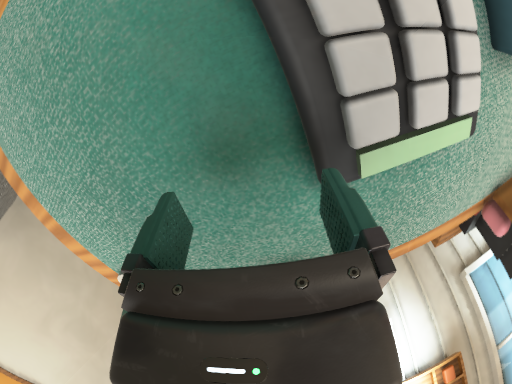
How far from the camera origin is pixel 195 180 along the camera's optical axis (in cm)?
18.0

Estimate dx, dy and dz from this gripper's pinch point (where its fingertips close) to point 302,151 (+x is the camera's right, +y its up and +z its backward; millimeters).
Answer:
(44, 42, -33)

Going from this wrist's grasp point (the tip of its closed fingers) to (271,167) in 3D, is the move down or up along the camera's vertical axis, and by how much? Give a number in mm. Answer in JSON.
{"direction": "up", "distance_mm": 29}

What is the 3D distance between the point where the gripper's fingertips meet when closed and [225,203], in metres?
0.074

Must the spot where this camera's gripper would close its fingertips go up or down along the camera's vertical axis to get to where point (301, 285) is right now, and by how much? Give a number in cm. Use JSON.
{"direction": "down", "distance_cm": 2.2}

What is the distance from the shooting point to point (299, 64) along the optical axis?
103 mm

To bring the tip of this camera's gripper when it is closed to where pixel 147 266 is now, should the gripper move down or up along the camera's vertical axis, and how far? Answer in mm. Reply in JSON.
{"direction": "down", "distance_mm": 31}

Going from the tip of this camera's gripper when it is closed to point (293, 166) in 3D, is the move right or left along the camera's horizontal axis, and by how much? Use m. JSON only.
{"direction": "right", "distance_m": 0.038}

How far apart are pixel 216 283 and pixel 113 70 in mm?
169

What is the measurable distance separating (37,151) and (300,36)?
31.5 centimetres

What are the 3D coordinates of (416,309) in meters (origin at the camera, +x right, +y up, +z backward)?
(1.378, -1.009, -1.088)

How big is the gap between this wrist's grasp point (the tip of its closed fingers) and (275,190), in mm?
64

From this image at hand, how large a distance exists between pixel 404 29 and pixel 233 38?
12.3 cm

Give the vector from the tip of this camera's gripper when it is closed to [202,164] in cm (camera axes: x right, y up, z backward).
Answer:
(-4.3, 3.1, -3.9)

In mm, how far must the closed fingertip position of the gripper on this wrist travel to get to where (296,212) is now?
94

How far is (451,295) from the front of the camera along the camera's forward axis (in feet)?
3.152

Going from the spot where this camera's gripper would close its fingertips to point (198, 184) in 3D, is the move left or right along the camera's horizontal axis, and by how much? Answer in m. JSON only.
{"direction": "left", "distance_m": 0.051}

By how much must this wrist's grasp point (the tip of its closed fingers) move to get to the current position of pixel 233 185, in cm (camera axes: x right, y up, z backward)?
(-1.7, 1.3, -5.4)

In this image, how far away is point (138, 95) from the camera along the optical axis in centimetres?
12.5

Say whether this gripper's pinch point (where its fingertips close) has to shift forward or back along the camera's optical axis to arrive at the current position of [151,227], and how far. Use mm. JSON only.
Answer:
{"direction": "back", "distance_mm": 33}
